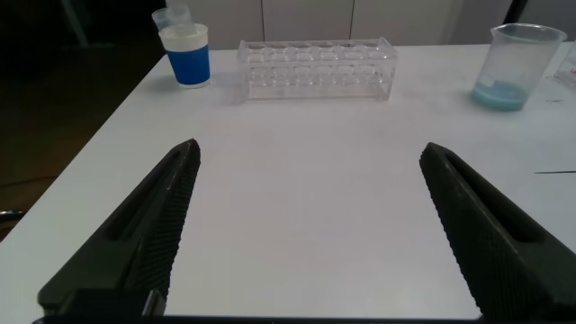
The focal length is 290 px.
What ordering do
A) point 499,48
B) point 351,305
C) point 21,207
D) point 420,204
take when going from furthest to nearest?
point 21,207 > point 499,48 > point 420,204 > point 351,305

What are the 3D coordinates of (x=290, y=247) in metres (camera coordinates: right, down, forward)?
(0.007, 0.077, 0.261)

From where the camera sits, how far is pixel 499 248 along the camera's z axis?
0.07 m

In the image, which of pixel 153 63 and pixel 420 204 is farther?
pixel 153 63

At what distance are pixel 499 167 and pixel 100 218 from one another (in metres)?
0.44

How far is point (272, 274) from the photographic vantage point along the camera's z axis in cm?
24.3

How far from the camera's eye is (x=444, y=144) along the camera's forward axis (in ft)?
1.22

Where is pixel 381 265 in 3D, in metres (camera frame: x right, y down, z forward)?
(0.083, 0.088, 0.246)

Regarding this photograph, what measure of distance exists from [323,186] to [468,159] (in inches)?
7.30

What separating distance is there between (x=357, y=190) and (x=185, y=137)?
0.24m

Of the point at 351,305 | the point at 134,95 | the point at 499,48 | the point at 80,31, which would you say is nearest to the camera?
the point at 351,305

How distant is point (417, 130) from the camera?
0.40 meters

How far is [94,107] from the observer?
2014 mm

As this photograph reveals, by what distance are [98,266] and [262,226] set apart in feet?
0.72

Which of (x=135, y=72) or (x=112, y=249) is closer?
(x=112, y=249)

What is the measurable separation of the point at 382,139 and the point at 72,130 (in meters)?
2.02

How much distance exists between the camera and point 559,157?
348 millimetres

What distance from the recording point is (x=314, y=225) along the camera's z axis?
28.0 cm

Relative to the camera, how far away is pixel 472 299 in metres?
0.22

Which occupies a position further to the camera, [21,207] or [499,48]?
[21,207]

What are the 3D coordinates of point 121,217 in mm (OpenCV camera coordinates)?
(-44, 15, 79)

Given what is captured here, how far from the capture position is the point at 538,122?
0.41 m

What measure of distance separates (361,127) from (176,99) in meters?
0.30
